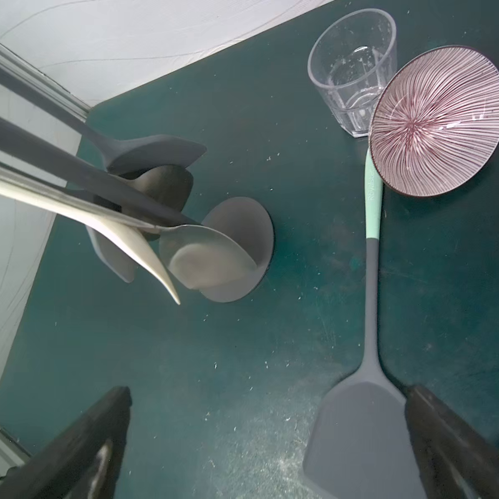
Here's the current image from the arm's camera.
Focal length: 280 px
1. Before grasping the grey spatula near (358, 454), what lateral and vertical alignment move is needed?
right 8.1 centimeters, then down 17.7 centimeters
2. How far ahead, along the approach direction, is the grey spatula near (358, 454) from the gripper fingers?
about 8.1 centimeters
